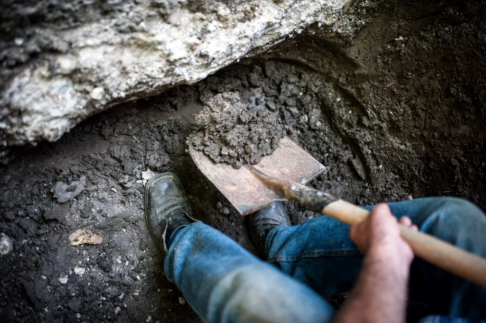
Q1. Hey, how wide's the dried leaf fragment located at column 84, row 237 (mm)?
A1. 37 millimetres

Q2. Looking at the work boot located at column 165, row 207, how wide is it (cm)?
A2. 11.7 centimetres

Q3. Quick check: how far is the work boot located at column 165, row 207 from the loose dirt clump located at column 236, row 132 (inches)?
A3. 10.6 inches

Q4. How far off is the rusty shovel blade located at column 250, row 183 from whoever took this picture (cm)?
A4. 91.3 centimetres

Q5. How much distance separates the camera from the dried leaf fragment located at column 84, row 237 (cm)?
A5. 94.0 centimetres

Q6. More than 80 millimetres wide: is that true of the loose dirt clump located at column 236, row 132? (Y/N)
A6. Y

